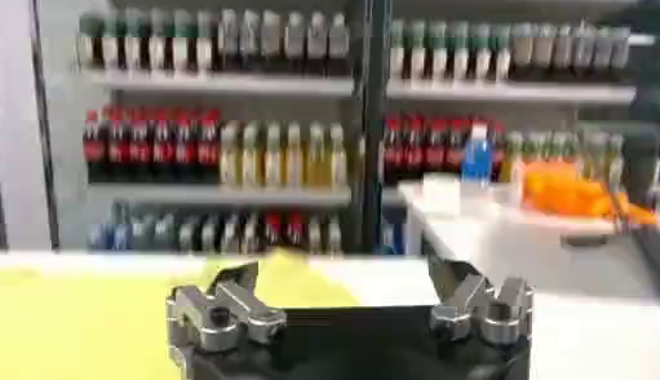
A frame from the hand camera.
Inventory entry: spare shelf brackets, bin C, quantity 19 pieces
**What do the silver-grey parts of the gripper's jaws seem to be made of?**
They seem to be made of metal.

**So how far away from us is the spot at x=47, y=336 in this picture (centimeters)? Reply in plain English.**
The camera is separated from the spot at x=47, y=336 by 37.5 cm.

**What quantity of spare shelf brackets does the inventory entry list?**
The entry lists 19 pieces.

**Verify: the surface at x=31, y=9 has smaller depth from the camera than the surface at x=519, y=242.**
no

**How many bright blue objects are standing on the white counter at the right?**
There is one bright blue object standing on that counter.

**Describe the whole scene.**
A dark gripper with silver-grey jaw parts reaches in from the bottom, over a white surface with something flat and yellow on its left side. Behind it, shelves hold rows of bottles with dark, red and pale yellow colours. On the right, a white counter holds a blue item and a bright orange one.

